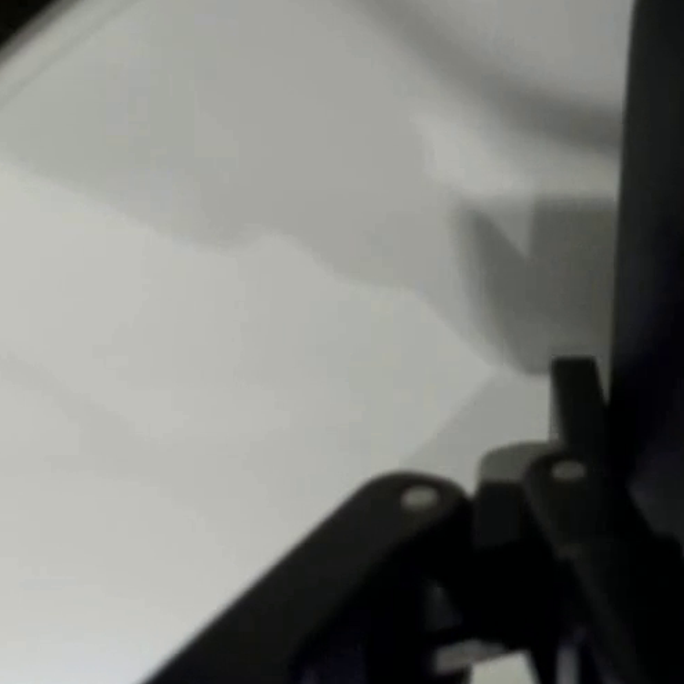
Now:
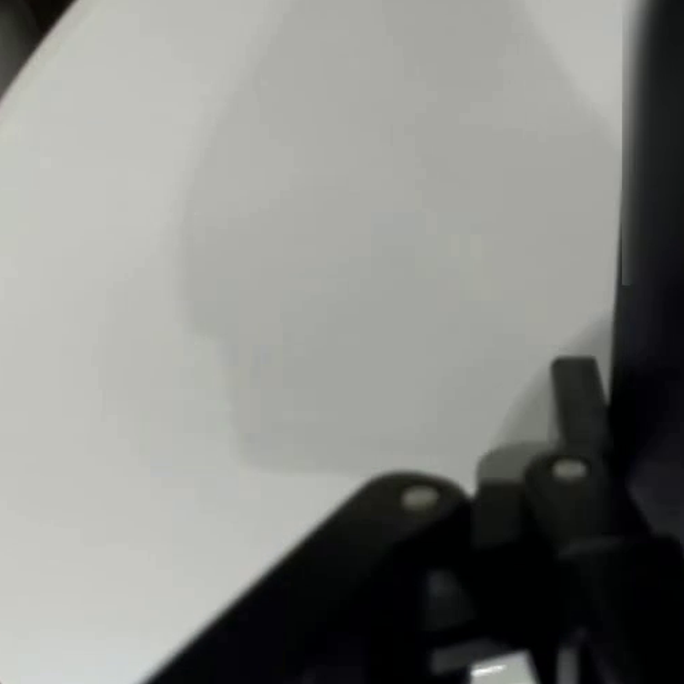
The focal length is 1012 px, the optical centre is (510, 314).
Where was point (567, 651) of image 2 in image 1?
on the gripper
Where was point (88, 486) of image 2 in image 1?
out of view
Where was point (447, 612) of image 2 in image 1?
on the gripper
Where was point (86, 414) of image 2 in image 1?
out of view
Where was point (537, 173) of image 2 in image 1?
[490, 428]
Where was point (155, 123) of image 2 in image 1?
out of view
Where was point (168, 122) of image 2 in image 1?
out of view
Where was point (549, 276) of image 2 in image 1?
hidden
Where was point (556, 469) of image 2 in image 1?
on the gripper
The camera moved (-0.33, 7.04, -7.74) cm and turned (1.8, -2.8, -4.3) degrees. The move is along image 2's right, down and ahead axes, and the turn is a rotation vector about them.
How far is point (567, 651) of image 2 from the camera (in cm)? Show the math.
In image 1: it moves with the camera, so can't triangulate
Depth: about 10.7 cm
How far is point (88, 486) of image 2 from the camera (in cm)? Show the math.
In image 1: out of view, so can't triangulate
Depth: about 40.6 cm
